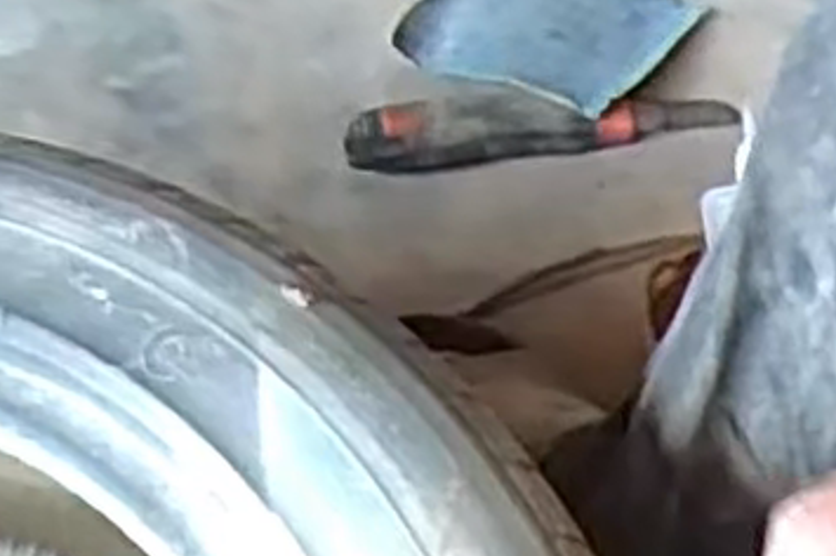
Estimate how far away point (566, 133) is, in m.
0.787
